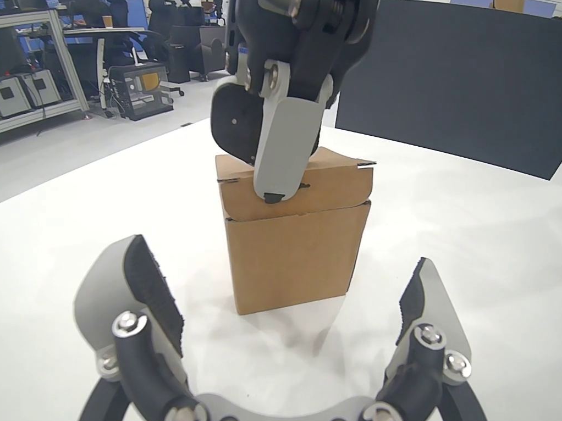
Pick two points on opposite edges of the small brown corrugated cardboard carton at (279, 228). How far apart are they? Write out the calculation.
Real span ≈ 8.1 cm
Endpoints: (226, 235), (366, 219)
Apparent span = √((366 − 226)² + (235 − 219)²) = 141 px
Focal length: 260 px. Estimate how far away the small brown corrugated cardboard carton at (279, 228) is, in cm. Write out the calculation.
Depth = focal length × real span / apparent span = 260 × 8.1 / 141 = 14.9 cm
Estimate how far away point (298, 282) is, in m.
0.175
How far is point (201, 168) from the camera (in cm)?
35.2
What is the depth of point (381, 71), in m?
0.852
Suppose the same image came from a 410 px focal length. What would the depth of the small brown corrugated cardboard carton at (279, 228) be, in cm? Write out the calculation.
Depth = focal length × real span / apparent span = 410 × 8.1 / 141 = 23.6 cm
